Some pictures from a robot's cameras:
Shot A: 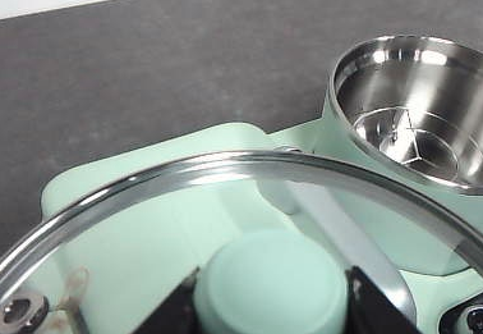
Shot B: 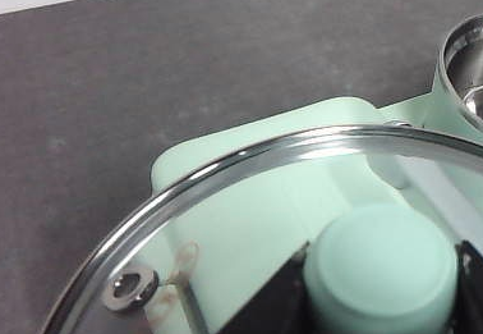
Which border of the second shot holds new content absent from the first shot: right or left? Left
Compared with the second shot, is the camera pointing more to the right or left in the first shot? Right
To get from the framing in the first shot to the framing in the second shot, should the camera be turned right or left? Left
